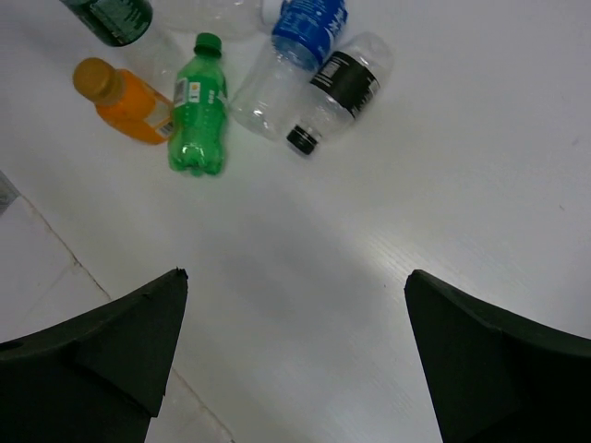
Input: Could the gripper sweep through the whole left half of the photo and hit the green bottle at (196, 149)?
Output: Yes
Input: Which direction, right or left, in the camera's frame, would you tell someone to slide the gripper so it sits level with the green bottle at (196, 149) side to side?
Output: Left
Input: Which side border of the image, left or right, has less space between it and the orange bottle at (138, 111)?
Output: Left
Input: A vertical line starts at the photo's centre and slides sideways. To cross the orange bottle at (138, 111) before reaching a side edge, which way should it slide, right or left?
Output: Left
